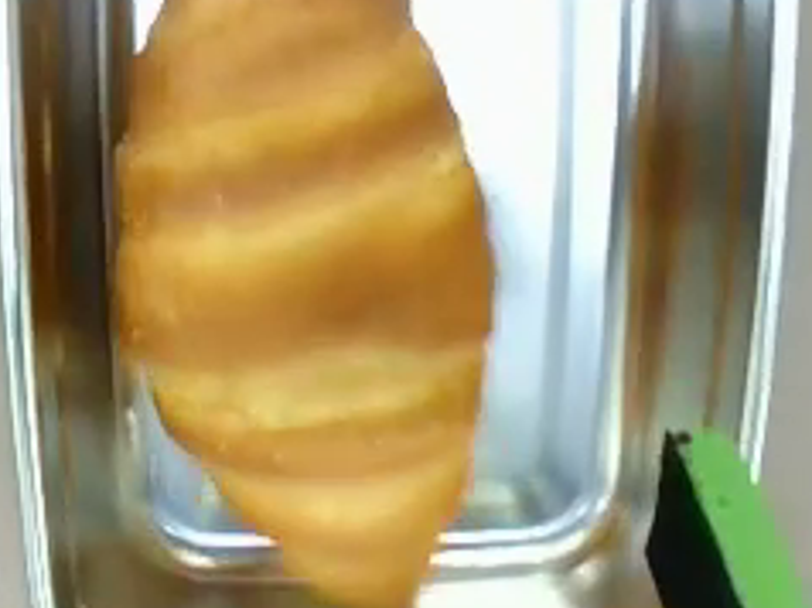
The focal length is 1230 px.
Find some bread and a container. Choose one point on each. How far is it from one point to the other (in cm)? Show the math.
Bread: pixel (305, 230), depth ≈ 19.8 cm
Container: pixel (714, 148), depth ≈ 21.1 cm
Offset in the image plane ≈ 7.6 cm
Depth offset = 21.1 − 19.8 = 1.3 cm
Straight-line distance = √(offset in the image plane² + depth offset²) = √(7.6² + 1.3²) = 7.7 cm
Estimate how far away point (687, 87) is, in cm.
22.1
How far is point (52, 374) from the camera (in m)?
0.213
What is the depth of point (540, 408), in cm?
25.7
